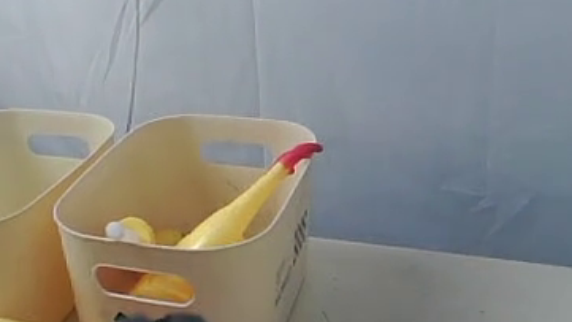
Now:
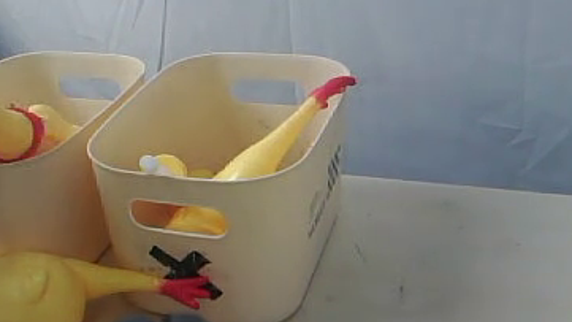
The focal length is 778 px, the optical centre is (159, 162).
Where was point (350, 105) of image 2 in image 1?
[317, 171]
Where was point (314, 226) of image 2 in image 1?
[281, 292]
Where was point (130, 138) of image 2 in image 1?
[98, 200]
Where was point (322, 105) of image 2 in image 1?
[289, 171]
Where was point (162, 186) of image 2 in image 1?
[128, 252]
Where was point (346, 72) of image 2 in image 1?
[312, 138]
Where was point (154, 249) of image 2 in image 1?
[119, 316]
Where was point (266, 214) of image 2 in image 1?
[233, 282]
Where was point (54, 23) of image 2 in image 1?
[25, 78]
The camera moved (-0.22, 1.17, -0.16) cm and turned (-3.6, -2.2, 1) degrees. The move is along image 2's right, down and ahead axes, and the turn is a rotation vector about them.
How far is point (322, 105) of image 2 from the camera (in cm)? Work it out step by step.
Match in image 1: (289, 171)
Lens distortion: small
With the camera's turn undone = (289, 171) rotated by (3.6, 2.2, -1) degrees = (320, 119)
Shift in y = 119 − 105 = 14 px
Pixels from centre = 119 − 162 = -43 px
Depth = (focal length × move down − pixels from centre × move ahead) ÷ shift = (778 × 1.17 − (-43) × (-0.16)) ÷ 14 = (910.26 − 6.88) ÷ 14 = 903.38 ÷ 14 = 64.5 cm
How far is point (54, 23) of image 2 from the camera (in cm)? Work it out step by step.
Match in image 1: (25, 78)
Lens distortion: small
With the camera's turn undone = (25, 78) rotated by (3.6, 2.2, -1) degrees = (53, 31)
Shift in y = 31 − 23 = 8 px, too small to triangulate
Depth by eye ≈ 111.6 cm
